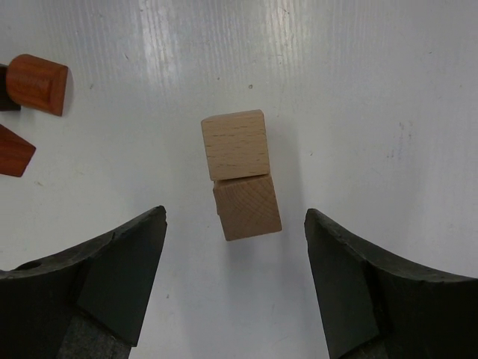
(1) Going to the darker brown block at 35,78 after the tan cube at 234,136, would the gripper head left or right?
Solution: Left.
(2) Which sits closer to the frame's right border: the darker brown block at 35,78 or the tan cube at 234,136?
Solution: The tan cube.
